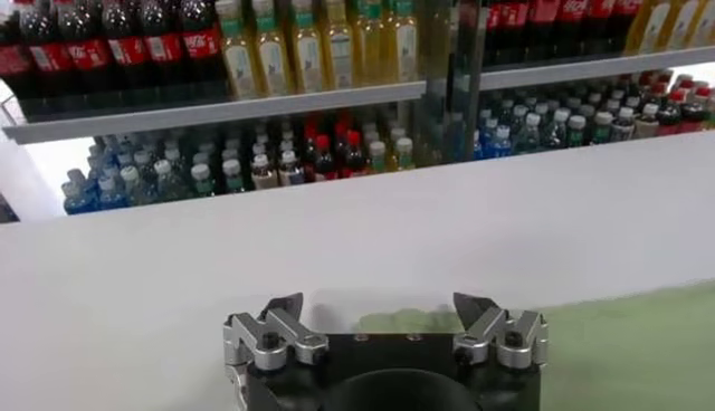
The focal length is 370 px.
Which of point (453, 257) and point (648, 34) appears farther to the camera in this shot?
point (648, 34)

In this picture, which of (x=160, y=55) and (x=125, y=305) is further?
(x=160, y=55)

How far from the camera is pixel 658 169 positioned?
34.8cm

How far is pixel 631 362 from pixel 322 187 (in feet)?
0.854

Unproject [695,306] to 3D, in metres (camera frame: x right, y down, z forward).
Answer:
(0.204, 0.057, 0.221)

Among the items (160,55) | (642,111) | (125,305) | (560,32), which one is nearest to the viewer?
(125,305)

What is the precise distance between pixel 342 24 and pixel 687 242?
0.710 m

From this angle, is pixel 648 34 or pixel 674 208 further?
pixel 648 34

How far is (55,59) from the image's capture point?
70.5 cm

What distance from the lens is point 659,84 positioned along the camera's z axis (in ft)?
3.475

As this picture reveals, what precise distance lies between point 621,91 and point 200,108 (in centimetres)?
117.4

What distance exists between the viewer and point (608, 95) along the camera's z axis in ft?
3.623

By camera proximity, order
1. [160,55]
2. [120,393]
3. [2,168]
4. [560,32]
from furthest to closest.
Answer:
[2,168], [560,32], [160,55], [120,393]

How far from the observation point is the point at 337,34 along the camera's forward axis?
771 mm

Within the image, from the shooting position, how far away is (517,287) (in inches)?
9.45

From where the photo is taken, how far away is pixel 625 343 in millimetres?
204

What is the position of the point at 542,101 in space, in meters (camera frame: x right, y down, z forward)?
(0.545, -0.325, 1.080)

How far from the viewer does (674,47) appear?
920mm

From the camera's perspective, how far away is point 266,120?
106.1 cm

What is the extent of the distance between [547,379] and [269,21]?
2.560ft

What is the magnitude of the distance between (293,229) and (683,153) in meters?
0.394

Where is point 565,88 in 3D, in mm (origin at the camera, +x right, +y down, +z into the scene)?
(657, -386, 1153)

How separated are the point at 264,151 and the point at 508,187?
2.353ft
